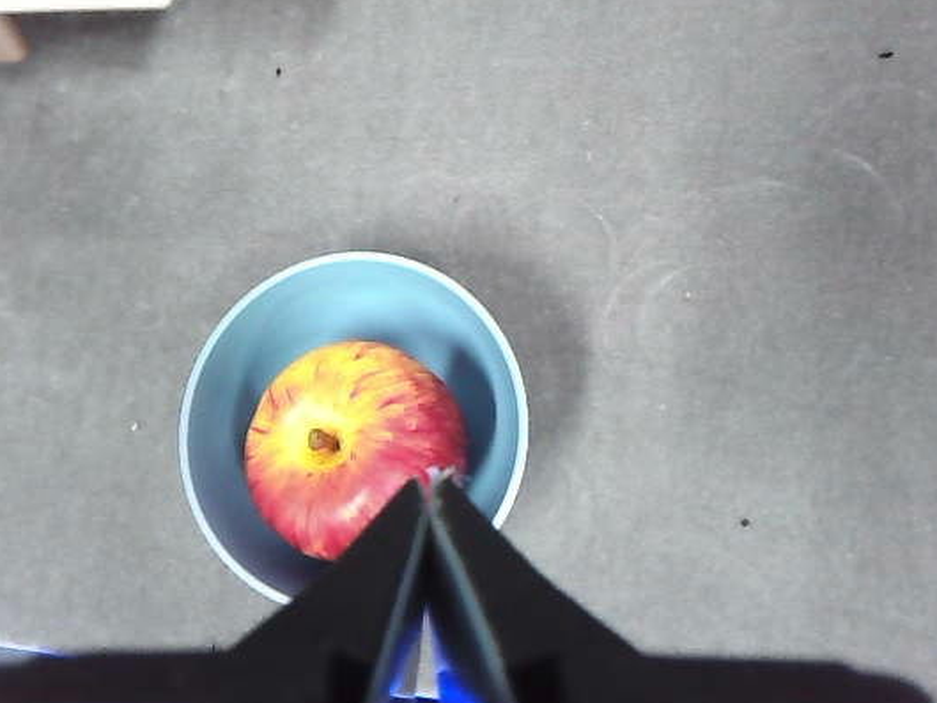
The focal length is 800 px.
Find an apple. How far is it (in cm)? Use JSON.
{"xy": [356, 418], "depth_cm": 25.5}
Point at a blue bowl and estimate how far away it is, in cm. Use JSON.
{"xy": [385, 298], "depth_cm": 30.3}
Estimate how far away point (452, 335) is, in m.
0.30
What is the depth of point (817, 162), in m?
0.30
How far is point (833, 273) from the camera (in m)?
0.30
